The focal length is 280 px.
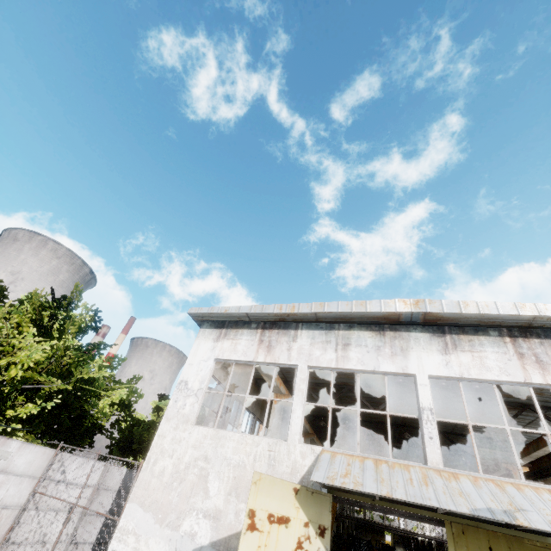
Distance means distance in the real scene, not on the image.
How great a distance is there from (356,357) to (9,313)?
15014 millimetres

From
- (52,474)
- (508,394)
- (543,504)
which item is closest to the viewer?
(543,504)

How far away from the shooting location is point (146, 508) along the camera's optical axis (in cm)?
880

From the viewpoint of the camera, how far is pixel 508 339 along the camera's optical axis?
9297 mm

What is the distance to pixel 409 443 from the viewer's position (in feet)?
79.0

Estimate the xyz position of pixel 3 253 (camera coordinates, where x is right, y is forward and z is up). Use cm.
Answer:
(-6466, 6538, 521)

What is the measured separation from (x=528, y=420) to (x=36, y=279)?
87.8 metres

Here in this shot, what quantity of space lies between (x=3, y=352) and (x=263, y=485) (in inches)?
423

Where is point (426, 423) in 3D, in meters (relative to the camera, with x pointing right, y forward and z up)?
(4.58, 8.35, -4.48)

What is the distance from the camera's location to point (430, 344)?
32.3 feet

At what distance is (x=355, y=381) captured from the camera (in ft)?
52.5

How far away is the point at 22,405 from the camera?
1032 cm

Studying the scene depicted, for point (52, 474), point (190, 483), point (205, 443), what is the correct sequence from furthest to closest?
point (52, 474) > point (205, 443) > point (190, 483)

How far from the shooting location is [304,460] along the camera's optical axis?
8.55m

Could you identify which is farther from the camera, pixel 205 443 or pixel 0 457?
pixel 205 443

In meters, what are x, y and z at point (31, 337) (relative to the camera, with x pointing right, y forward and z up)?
(-9.08, 10.25, -2.29)

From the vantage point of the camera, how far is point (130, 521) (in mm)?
8680

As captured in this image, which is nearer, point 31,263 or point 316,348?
point 316,348

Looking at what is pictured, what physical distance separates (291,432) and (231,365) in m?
6.91

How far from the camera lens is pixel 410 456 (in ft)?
90.8

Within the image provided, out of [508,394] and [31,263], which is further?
[31,263]

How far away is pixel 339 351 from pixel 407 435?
7.69m

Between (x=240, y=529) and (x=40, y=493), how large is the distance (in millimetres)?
8081
